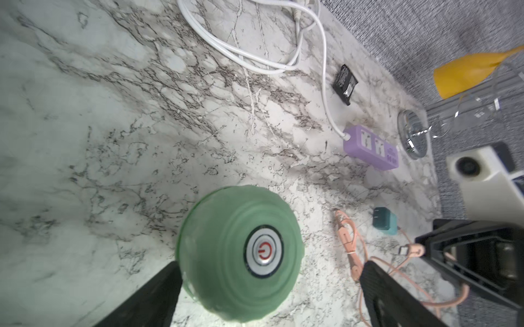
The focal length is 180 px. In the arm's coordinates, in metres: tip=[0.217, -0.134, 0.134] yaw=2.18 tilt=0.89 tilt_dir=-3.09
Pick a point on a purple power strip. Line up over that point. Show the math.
Purple power strip: at (370, 149)
Going straight down, the gripper lands at: (265, 268)
Error right in the image ≈ 0.299 m
Error up in the image ≈ 0.145 m
Image right, in the arm's axes = (cos(yaw), sin(yaw)) = (cos(2.18), sin(2.18)) = (-0.572, 0.820)
Image up, in the arm's axes = (-sin(yaw), cos(yaw)) = (-0.820, -0.572)
Move = error right × image right + error up × image up = 0.299 × (-0.572, 0.820) + 0.145 × (-0.820, -0.572) = (-0.290, 0.162) m
New position = tip + move = (0.217, -0.134) + (-0.290, 0.162) = (-0.073, 0.028) m
Distance to move = √((-0.290)² + 0.162²) = 0.332 m
Lined up to begin with (within 0.02 m)? 0.332 ≥ 0.02, so no
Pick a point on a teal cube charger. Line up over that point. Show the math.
Teal cube charger: at (385, 222)
Going straight down, the gripper lands at: (265, 268)
Error right in the image ≈ 0.332 m
Error up in the image ≈ 0.013 m
Image right, in the arm's axes = (cos(yaw), sin(yaw)) = (cos(2.18), sin(2.18)) = (-0.572, 0.820)
Image up, in the arm's axes = (-sin(yaw), cos(yaw)) = (-0.820, -0.572)
Move = error right × image right + error up × image up = 0.332 × (-0.572, 0.820) + 0.013 × (-0.820, -0.572) = (-0.201, 0.265) m
New position = tip + move = (0.217, -0.134) + (-0.201, 0.265) = (0.016, 0.131) m
Distance to move = √((-0.201)² + 0.265²) = 0.333 m
Lined up to begin with (within 0.02 m)? 0.333 ≥ 0.02, so no
